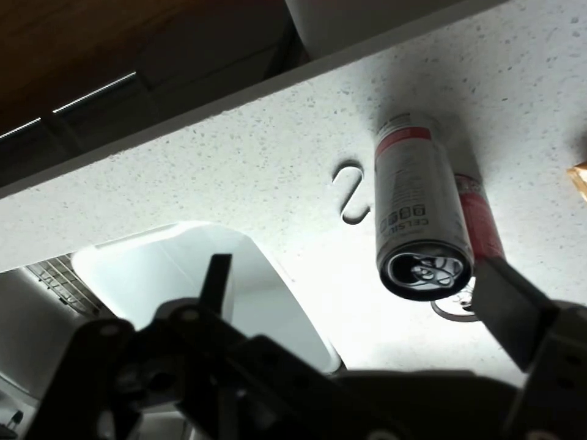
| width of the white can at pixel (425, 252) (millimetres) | 53 |
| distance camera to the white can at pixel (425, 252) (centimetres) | 26.3 |
